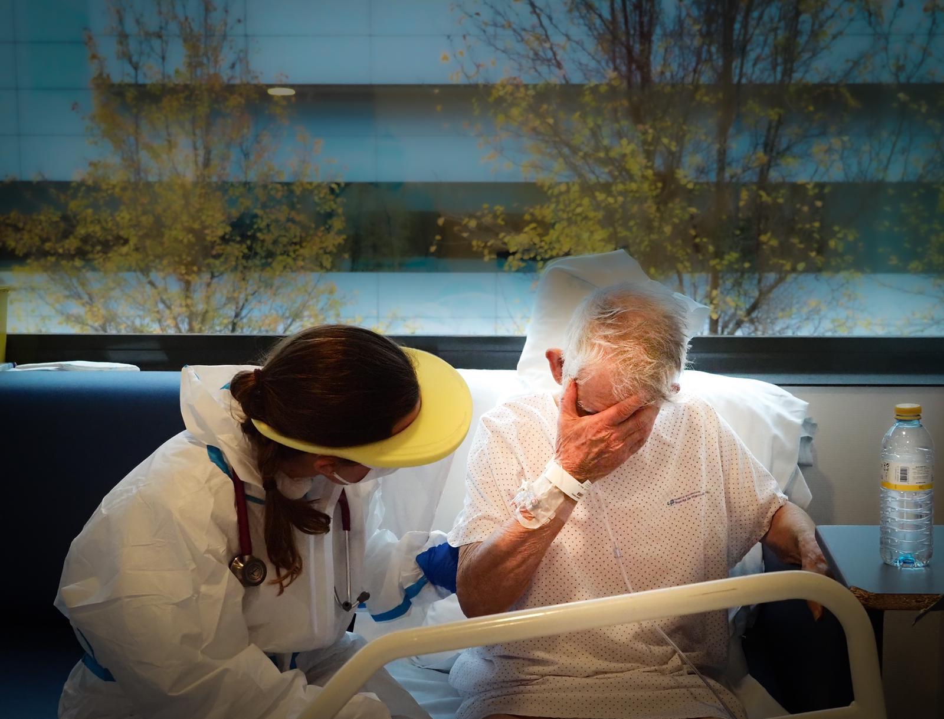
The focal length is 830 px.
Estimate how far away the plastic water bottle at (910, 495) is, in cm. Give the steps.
Endpoints: (906, 404), (906, 568)
True span ≈ 30.5 cm
Span in the image = 568 − 404 = 164 px
Distance from the camera = focal length × true span ÷ span in the image = 830 × 30.5 ÷ 164 = 154.4 cm
